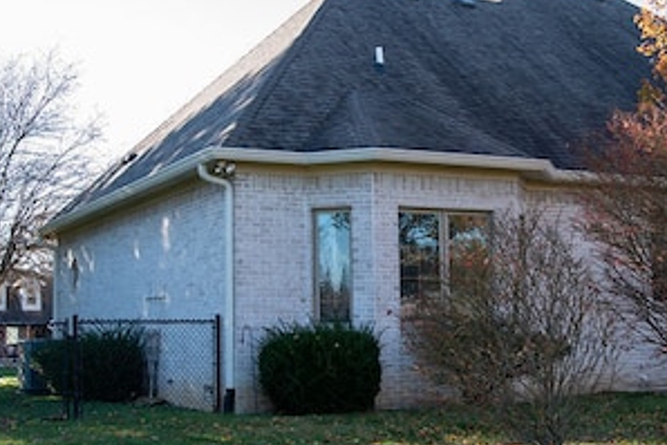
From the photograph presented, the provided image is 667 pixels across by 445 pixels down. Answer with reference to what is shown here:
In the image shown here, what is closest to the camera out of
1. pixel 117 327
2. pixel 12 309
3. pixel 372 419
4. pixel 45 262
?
pixel 372 419

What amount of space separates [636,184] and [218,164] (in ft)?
21.6

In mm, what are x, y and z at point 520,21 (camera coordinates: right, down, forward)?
(3615, -3889, 18519)

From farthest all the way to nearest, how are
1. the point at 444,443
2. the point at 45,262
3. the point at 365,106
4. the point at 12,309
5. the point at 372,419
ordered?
the point at 12,309 > the point at 45,262 > the point at 365,106 > the point at 372,419 > the point at 444,443

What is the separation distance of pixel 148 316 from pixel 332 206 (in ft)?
15.4

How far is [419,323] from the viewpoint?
31.7 feet

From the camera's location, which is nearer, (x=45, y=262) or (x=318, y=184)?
(x=318, y=184)

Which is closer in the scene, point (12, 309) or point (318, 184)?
point (318, 184)

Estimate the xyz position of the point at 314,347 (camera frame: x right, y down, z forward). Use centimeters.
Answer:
(-22, 150, 1155)

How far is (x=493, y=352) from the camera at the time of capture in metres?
7.28

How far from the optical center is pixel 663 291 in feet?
22.9

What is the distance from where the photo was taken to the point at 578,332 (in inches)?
278

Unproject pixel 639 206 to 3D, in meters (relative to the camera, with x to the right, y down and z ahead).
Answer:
(2.23, -0.12, 6.92)

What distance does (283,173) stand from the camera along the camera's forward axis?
12683 millimetres

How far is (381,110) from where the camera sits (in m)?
13.2

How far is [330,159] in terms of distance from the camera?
1227 cm

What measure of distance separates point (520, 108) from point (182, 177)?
17.5 feet

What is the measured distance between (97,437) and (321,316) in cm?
362

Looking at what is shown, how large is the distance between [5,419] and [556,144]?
8.41 meters

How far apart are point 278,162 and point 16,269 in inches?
548

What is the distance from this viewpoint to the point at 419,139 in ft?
41.0

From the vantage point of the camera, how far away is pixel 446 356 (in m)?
8.41

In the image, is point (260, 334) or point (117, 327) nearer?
point (260, 334)
